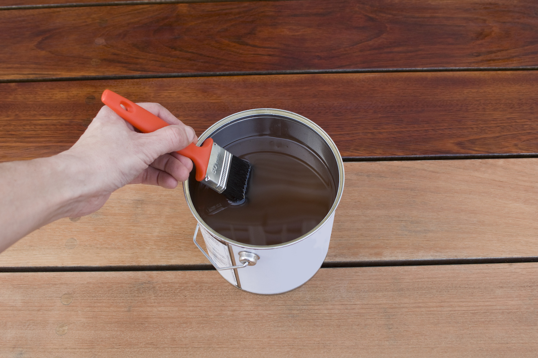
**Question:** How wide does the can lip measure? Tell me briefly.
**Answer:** The can lip: about 18.0 cm.

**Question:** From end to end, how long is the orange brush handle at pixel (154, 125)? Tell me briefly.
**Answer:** I make the orange brush handle at pixel (154, 125) about 13.7 cm.

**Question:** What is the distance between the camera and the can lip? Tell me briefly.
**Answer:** It's 63.6 cm away.

